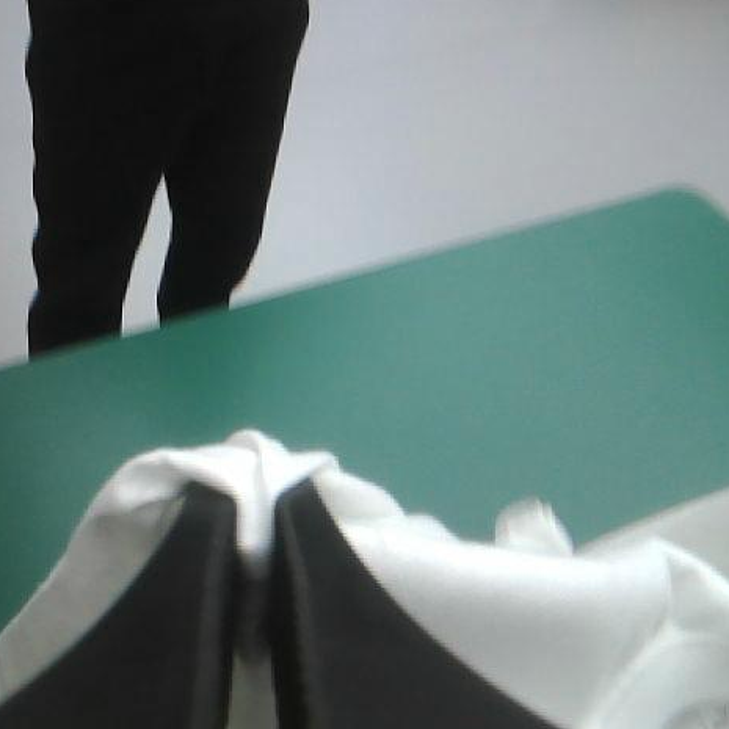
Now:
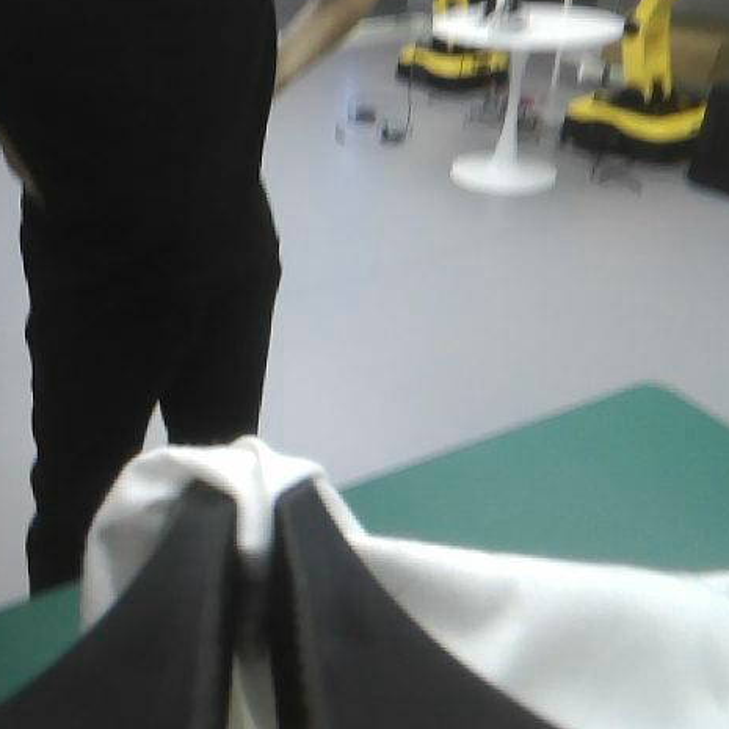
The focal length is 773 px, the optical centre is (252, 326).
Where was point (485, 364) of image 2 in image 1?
[503, 172]
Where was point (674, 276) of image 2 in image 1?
[717, 96]
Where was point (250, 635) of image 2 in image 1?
on the gripper
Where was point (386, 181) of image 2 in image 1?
out of view
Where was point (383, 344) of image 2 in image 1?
[400, 142]
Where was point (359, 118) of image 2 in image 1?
out of view
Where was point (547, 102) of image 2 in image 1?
out of view
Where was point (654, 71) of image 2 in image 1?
out of view
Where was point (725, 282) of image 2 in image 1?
out of view
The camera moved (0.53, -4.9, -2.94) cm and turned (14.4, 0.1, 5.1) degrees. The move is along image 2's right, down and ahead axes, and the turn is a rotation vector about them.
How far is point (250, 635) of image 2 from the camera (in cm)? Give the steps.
Match in image 1: it moves with the camera, so can't triangulate
Estimated depth ≈ 11.0 cm
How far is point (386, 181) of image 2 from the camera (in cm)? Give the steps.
Match in image 1: out of view, so can't triangulate
Estimated depth ≈ 369.6 cm
